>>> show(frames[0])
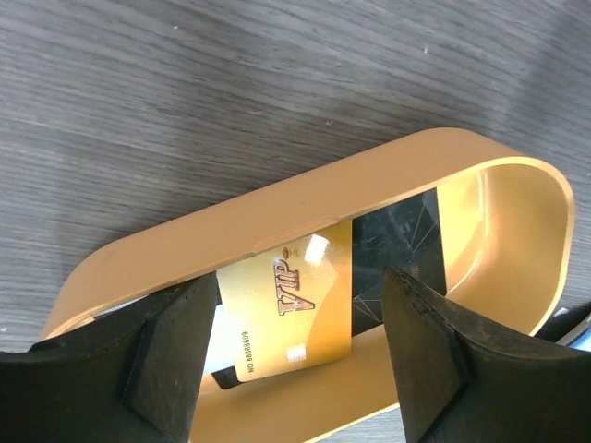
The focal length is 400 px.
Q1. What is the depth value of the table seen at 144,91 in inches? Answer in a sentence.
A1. Its depth is about 4.9 inches.

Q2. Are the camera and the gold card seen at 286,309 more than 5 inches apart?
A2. Yes

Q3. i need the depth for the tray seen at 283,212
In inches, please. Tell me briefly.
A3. Approximately 4.8 inches.

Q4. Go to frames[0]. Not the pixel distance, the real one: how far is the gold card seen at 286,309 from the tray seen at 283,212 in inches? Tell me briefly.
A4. Roughly 2.4 inches.

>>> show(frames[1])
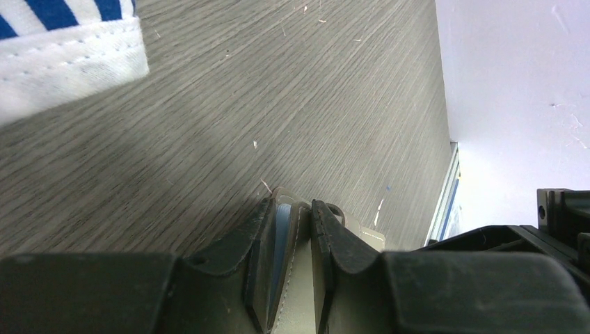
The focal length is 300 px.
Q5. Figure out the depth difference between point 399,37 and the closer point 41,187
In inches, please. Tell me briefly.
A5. Close to 8.3 inches.

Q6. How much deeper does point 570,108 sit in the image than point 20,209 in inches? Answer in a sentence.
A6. That's about 13.3 inches.

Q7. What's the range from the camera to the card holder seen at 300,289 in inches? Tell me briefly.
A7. Somewhere near 5.9 inches.

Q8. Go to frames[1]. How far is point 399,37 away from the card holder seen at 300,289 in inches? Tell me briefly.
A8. About 10.1 inches.

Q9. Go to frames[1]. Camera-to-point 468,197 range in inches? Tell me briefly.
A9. Somewhere near 23.9 inches.

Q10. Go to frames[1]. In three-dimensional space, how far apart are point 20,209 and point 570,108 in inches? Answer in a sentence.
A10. That's roughly 22.7 inches.

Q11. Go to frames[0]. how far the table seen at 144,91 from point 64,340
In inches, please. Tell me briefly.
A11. About 3.1 inches apart.

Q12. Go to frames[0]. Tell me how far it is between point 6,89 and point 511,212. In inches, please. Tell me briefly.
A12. About 7.2 inches.

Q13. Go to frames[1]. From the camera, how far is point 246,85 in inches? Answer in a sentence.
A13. Point 246,85 sits about 5.4 inches away.

